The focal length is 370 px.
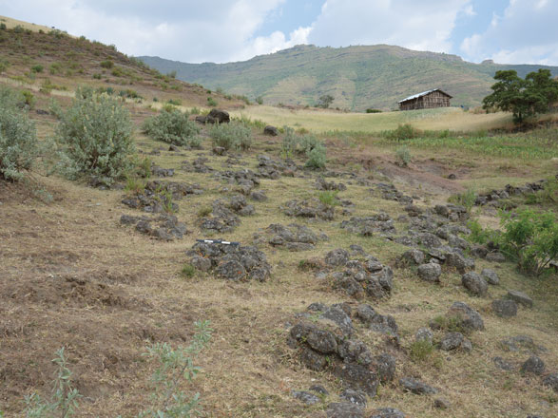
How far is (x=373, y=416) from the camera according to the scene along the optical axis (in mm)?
2226

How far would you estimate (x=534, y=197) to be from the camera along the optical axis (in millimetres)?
10922

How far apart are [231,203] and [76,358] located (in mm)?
4781

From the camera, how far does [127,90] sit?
28.8 meters

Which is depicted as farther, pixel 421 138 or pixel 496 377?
pixel 421 138

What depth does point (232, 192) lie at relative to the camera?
7.87 m

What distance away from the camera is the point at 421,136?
88.1 feet

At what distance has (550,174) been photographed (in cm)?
1344

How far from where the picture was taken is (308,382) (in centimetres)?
268

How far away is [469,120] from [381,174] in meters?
25.0

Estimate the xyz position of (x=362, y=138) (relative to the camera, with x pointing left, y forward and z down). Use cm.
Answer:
(-542, 2371, -458)

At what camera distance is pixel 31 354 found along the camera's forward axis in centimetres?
228

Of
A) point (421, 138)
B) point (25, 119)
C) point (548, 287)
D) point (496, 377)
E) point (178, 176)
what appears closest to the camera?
point (496, 377)

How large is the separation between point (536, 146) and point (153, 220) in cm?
2252

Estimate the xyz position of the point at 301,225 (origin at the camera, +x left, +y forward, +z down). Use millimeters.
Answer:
(-405, 6499, 294)

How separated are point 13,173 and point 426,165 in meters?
15.4

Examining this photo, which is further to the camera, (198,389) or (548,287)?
(548,287)

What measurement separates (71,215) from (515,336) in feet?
19.2

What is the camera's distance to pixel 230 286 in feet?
13.6

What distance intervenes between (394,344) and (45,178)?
6604mm

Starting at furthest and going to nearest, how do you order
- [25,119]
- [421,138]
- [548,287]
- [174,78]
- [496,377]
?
[174,78] → [421,138] → [25,119] → [548,287] → [496,377]

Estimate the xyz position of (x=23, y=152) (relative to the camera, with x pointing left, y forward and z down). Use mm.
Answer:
(3958, 5745, -876)

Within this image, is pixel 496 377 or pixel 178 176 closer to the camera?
pixel 496 377
